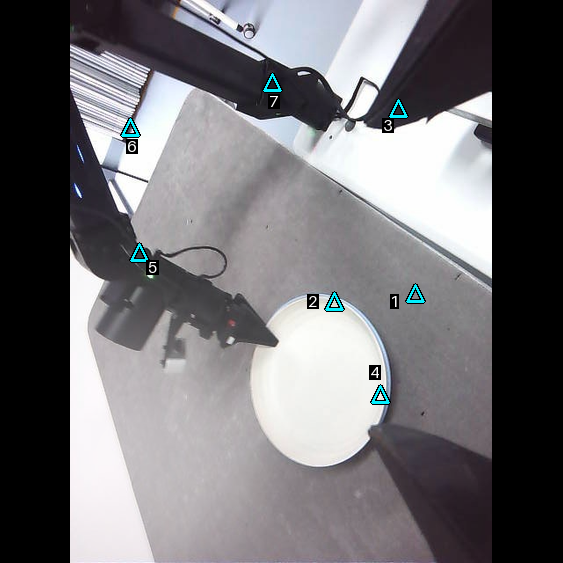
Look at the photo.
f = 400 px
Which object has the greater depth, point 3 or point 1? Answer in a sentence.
In terms of distance to the camera, between point 3 and point 1 the larger belongs to point 1.
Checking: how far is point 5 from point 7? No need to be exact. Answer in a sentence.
The direct distance between point 5 and point 7 works out to 29 centimeters.
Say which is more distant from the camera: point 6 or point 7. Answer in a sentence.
Given point 6 and point 7, the farther one from the lens is point 6.
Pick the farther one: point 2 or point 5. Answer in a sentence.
Between point 2 and point 5, the greater distance from the camera belongs to point 2.
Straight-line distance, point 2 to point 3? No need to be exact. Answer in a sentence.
The 3D distance between point 2 and point 3 comes to 45 centimeters.
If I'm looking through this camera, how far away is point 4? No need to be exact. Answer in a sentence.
The distance from the camera to point 4 is 48 centimeters.
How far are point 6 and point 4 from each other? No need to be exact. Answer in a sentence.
A string stretched from point 6 to point 4 would measure 356 centimeters.
